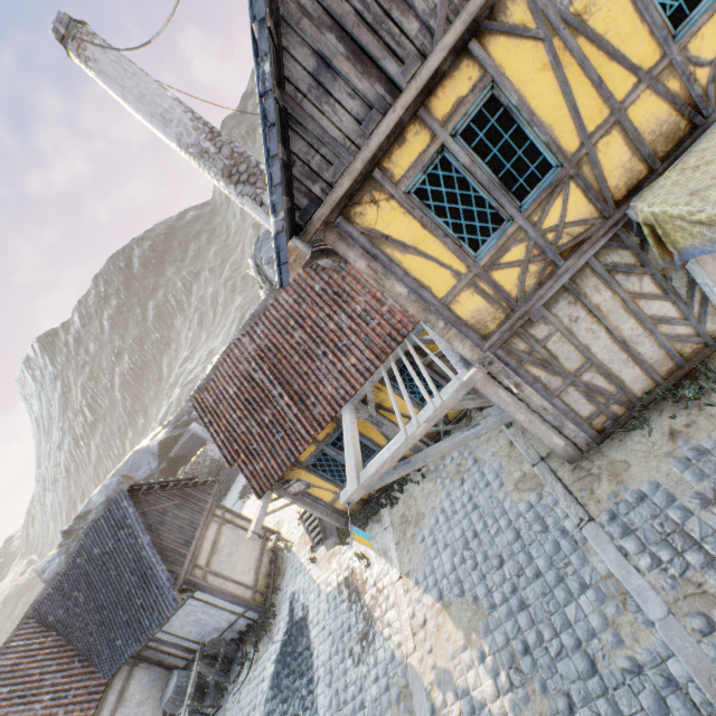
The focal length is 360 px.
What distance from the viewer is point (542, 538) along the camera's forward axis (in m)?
6.09

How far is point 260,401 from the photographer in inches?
386

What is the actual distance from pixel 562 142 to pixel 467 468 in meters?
6.58

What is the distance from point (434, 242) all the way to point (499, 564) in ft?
18.8

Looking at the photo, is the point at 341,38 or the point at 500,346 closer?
the point at 341,38

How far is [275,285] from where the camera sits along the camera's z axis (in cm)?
970

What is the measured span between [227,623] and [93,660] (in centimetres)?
422

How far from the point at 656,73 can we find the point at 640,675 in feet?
22.9

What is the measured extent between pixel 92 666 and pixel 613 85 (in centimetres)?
1851

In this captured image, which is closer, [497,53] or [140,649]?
[497,53]

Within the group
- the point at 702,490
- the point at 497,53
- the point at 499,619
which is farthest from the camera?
the point at 499,619

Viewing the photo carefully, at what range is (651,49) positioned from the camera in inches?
156

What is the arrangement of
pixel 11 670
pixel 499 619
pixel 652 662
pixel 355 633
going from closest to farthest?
pixel 652 662
pixel 499 619
pixel 355 633
pixel 11 670

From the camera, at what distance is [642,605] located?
460 centimetres

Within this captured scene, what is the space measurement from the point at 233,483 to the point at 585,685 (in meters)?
23.6

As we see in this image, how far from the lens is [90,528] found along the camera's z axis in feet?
37.9

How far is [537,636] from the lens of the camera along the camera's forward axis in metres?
5.33

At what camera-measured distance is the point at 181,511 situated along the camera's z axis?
40.3ft

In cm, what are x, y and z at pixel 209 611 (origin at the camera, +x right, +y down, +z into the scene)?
(-473, 808, 1141)

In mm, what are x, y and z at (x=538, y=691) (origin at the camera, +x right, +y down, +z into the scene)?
(2494, 4609, 4941)

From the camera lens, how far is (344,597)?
916 centimetres

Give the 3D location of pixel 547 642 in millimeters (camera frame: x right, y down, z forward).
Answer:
(2746, 4123, 5184)

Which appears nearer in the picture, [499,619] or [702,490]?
[702,490]
